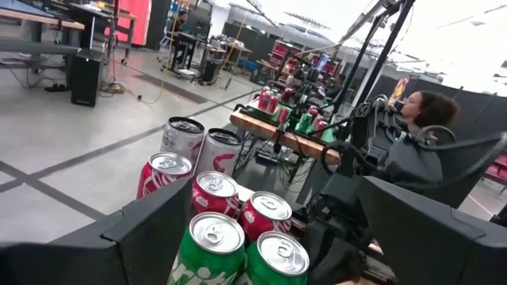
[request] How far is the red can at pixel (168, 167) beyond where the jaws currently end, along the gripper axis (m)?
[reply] The red can at pixel (168, 167) is 0.196 meters ahead.
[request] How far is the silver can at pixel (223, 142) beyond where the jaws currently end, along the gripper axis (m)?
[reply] The silver can at pixel (223, 142) is 0.254 meters ahead.
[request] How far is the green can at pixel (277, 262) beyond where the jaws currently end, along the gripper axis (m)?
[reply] The green can at pixel (277, 262) is 0.089 meters ahead.
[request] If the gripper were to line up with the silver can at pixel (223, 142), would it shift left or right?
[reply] From what I can see, left.
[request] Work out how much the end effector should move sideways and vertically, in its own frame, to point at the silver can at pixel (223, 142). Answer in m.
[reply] In the gripper's frame, pointing the fingers straight at the silver can at pixel (223, 142) calls for a shift of 0.057 meters to the left and 0.068 meters down.
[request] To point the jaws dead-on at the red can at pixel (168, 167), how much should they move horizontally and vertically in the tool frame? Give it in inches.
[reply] In the end effector's frame, pointing the fingers straight at the red can at pixel (168, 167) calls for a shift of 4.7 inches to the left and 3.2 inches down.
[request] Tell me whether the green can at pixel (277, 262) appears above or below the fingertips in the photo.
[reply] The green can at pixel (277, 262) appears below the fingertips in the photo.
